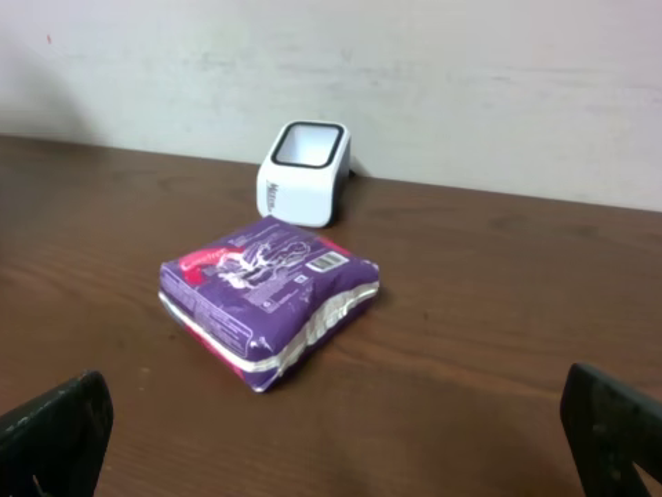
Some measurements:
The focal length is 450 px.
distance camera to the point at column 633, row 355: 0.332 meters
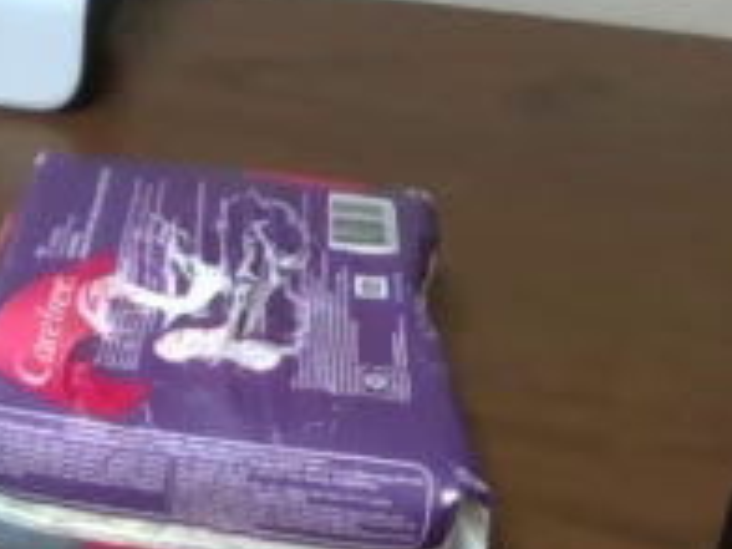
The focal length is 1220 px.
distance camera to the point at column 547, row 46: 0.575 meters
